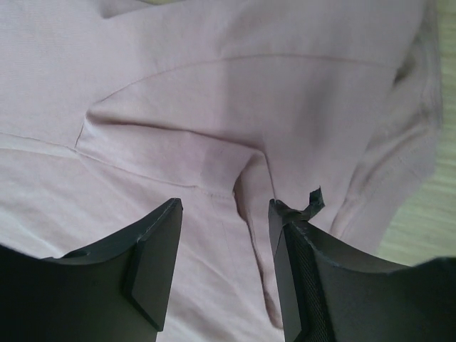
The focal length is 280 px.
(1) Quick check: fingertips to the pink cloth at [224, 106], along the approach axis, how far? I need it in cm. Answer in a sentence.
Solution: The axial distance from the jaws to the pink cloth at [224, 106] is 7.0 cm.
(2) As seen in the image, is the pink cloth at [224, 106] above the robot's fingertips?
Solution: Yes.
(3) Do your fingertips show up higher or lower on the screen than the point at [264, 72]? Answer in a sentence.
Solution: In the photo, the fingertips appear lower than the point at [264, 72].
